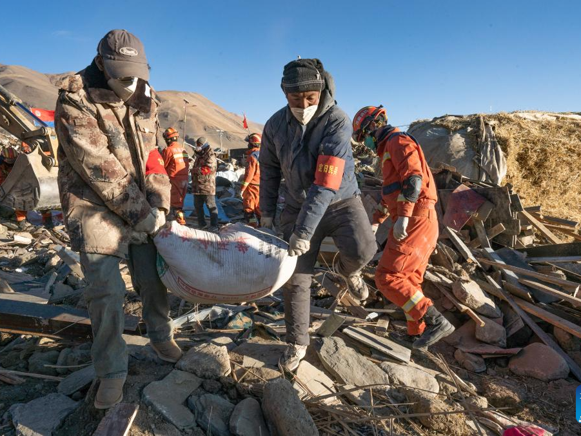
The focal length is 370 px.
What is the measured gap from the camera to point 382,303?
4.30 meters

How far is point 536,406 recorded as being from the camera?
117 inches

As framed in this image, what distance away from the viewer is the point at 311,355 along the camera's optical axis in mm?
2939

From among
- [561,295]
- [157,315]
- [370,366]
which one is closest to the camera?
[157,315]

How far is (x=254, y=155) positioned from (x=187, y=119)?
43.6m

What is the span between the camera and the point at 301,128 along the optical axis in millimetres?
2502

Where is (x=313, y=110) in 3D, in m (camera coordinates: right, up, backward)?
(0.15, 0.72, -2.46)

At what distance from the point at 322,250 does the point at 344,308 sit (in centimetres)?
124

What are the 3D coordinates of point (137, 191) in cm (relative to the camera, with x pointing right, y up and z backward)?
(-87, 15, -207)

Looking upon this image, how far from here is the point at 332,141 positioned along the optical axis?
2385 mm

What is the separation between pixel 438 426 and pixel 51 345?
295 cm

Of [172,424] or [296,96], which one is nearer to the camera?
[172,424]

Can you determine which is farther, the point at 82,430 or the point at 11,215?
the point at 11,215

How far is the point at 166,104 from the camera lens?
170ft

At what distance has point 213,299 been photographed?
2.16 meters

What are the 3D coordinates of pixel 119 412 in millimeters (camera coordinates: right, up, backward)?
(-888, -1011, -1902)

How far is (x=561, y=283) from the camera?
399cm

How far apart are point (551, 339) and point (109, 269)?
4117mm

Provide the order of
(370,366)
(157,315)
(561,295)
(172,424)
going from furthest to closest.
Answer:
(561,295), (370,366), (157,315), (172,424)

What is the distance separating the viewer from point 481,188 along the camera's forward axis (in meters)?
5.54

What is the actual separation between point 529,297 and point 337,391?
112 inches

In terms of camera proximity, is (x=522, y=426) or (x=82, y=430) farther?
(x=522, y=426)

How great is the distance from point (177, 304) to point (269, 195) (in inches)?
85.4
